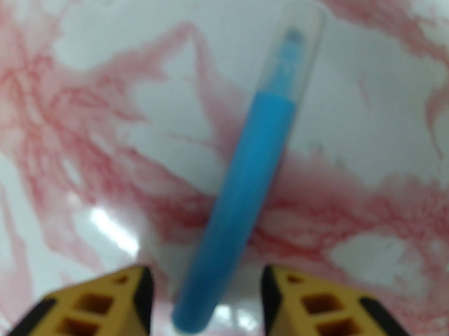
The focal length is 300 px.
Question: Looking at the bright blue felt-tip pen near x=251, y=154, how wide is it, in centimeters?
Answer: 1.5 centimeters

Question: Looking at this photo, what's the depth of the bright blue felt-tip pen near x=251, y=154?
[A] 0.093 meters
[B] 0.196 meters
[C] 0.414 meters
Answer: [A] 0.093 meters

